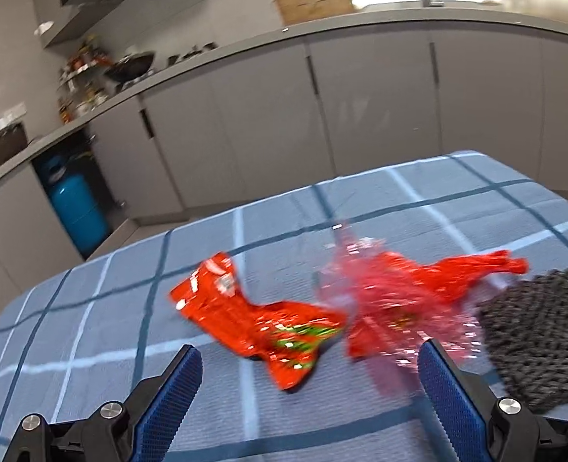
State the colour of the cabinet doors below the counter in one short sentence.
The cabinet doors are grey.

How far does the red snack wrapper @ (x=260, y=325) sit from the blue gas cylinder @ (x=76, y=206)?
170.8 cm

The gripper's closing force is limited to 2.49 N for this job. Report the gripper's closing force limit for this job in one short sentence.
The closing force limit is 2.49 N.

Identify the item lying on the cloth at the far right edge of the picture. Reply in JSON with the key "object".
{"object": "dark grey crumpled fabric item"}

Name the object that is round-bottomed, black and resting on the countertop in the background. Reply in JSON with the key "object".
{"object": "wok or pan"}

